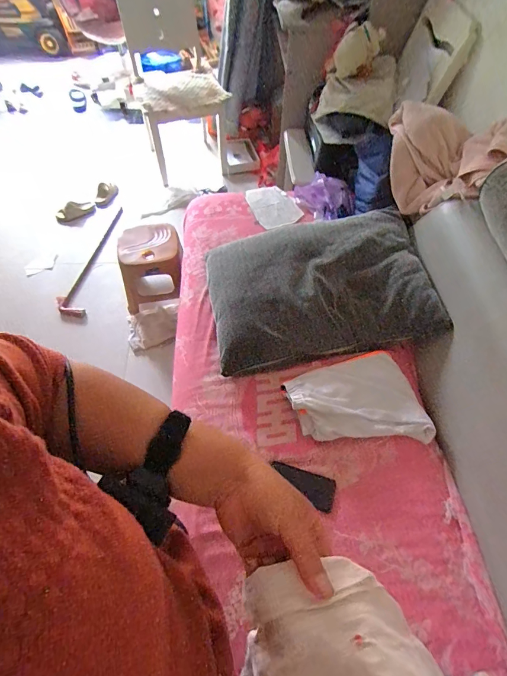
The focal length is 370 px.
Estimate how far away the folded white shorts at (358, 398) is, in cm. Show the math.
Edge pixels: (285, 395), (417, 397)
Real size: about 33.7 cm
Apparent size = sqrt((417 - 285)^2 + (397 - 395)^2) = 132 px
Depth = focal length * real size / apparent size = 370 * 33.7 / 132 = 94.5 cm
